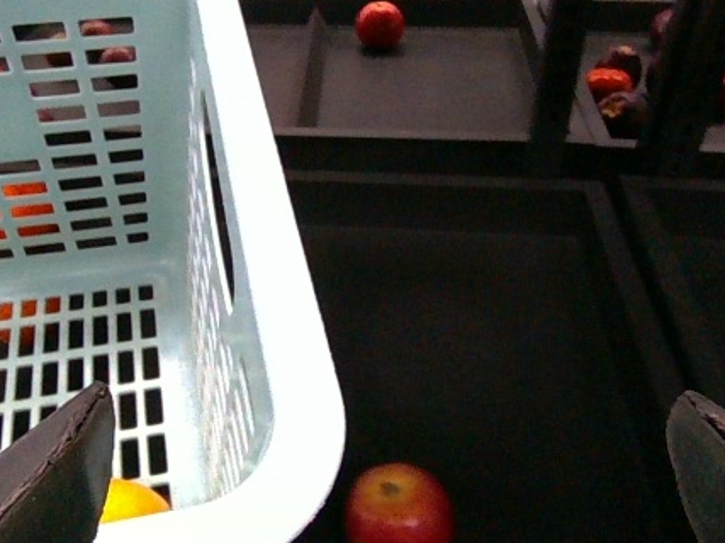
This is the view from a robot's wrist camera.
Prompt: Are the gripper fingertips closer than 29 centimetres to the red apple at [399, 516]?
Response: No.

